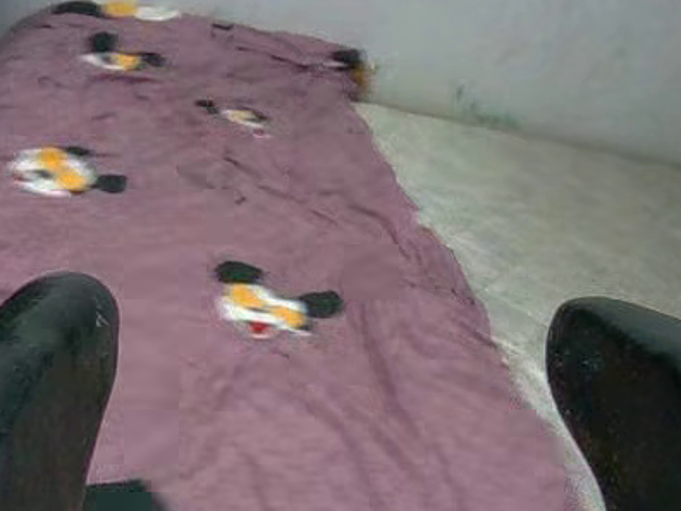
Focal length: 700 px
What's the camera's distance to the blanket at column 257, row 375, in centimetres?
60.8

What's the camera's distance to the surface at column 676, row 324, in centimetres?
8.7

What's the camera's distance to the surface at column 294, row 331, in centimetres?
67.7

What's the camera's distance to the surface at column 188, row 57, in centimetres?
118.0

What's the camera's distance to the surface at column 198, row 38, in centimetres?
123.4

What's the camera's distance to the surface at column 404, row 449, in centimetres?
57.1

